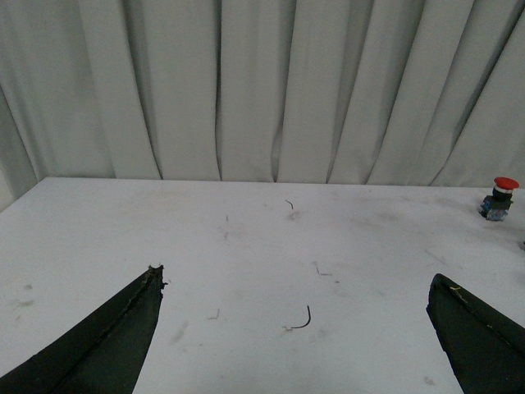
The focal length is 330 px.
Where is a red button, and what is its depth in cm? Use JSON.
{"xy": [499, 199], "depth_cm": 58.6}
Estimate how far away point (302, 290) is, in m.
0.441
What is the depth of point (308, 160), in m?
0.657
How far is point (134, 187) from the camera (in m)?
0.663
